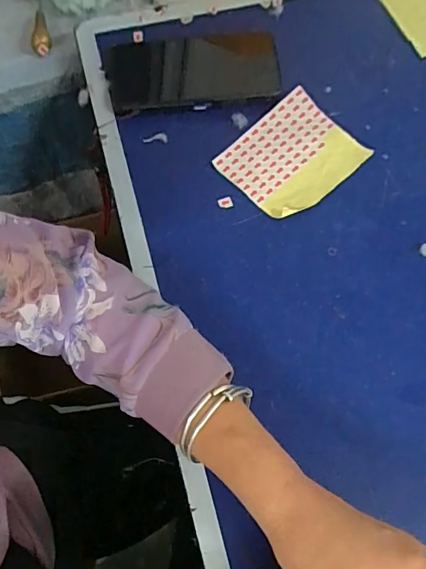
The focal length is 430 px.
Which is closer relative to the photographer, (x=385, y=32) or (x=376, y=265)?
(x=376, y=265)

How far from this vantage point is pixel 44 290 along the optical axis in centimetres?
28.3

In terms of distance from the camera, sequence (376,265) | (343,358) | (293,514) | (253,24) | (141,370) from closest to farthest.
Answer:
1. (293,514)
2. (141,370)
3. (343,358)
4. (376,265)
5. (253,24)

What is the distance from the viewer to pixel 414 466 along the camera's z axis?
361 millimetres

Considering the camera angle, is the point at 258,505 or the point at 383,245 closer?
the point at 258,505

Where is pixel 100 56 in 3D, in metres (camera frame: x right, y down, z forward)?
(-0.120, -0.223, 0.490)

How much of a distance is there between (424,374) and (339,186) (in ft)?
0.625

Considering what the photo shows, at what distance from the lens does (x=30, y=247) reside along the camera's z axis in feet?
0.920

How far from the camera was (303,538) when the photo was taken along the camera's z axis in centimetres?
24.5

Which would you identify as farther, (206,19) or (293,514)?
(206,19)

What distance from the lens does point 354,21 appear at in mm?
551

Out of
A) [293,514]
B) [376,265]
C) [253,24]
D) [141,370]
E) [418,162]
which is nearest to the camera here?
[293,514]

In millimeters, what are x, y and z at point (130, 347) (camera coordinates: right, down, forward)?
(-59, 45, 298)

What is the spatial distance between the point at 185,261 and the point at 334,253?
0.135 m

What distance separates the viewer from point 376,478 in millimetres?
354

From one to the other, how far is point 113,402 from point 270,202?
31.0 centimetres

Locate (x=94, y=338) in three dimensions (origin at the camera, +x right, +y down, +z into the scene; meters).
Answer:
(-0.088, 0.041, 0.309)

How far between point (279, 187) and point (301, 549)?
32.3 cm

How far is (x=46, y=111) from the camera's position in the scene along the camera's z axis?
0.520 m

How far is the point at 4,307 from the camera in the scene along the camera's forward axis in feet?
0.844

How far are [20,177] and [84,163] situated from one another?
3.43 inches

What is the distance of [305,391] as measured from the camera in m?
0.379

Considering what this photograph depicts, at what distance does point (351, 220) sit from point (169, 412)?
0.259 meters
